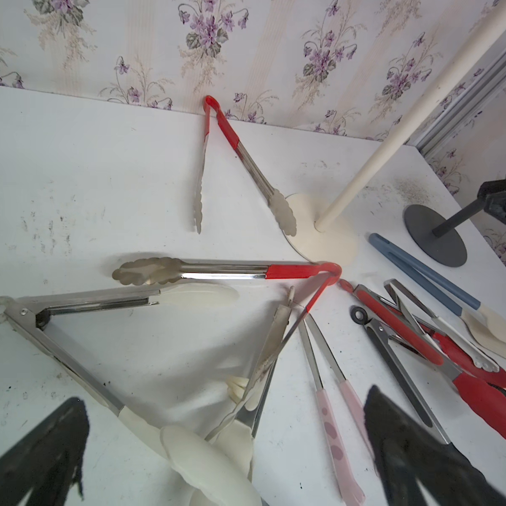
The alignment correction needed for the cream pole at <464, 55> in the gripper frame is 21 cm to the right and 12 cm up.
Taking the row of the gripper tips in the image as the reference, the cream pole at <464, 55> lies above it.
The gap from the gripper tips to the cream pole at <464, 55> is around 34 cm.
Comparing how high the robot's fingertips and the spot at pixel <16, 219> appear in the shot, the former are lower.
